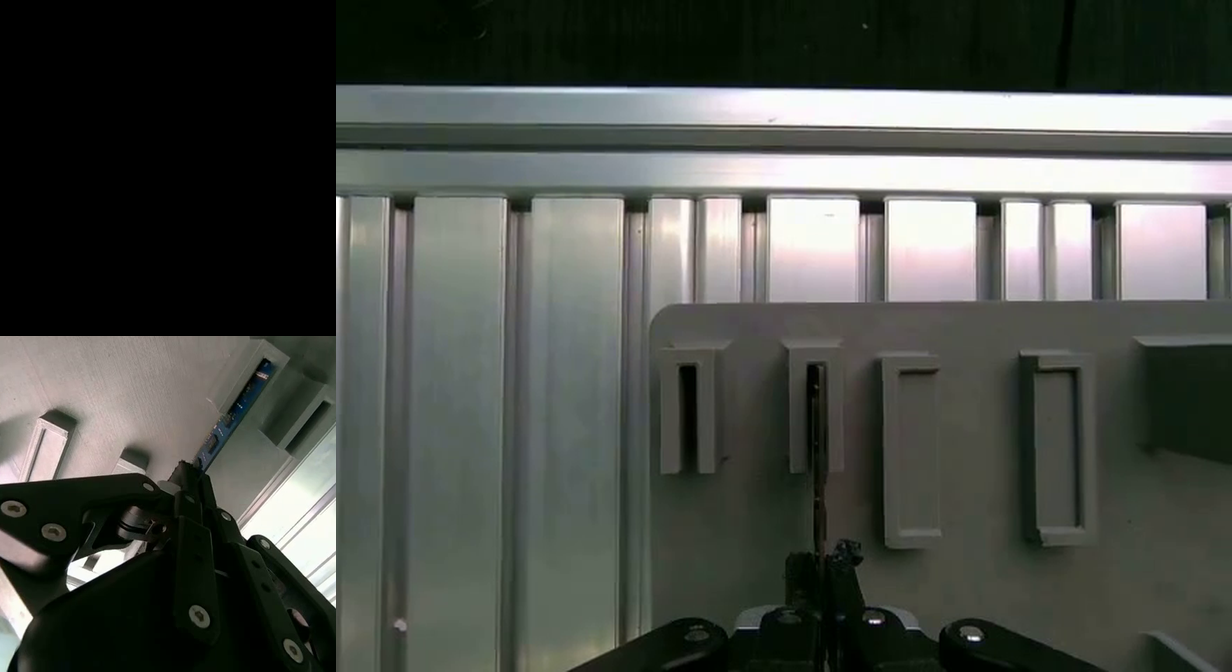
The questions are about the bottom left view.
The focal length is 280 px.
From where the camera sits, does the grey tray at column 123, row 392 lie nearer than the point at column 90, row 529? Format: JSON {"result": false}
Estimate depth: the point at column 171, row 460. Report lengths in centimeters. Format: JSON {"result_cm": 16.9}
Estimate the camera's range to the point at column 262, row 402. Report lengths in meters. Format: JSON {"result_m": 0.151}
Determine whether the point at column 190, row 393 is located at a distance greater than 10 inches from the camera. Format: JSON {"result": false}
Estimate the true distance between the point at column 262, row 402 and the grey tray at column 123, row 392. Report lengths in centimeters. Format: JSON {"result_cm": 7.6}
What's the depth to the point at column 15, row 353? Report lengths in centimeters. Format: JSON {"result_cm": 14.0}
